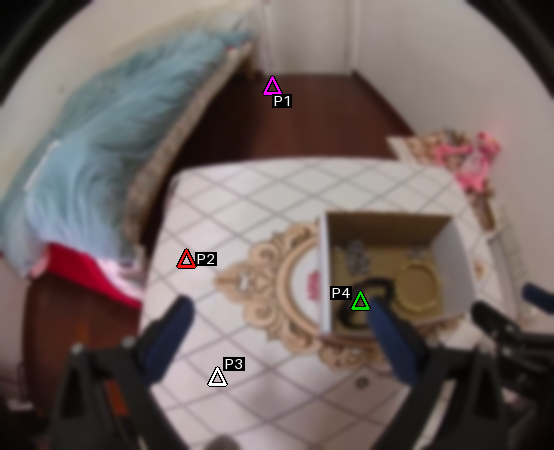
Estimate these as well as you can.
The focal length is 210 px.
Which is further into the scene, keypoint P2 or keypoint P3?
keypoint P2
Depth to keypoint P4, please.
23.0 cm
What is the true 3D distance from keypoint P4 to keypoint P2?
23.6 cm
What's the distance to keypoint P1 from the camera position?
160.5 cm
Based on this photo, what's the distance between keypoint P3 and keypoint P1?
208.6 cm
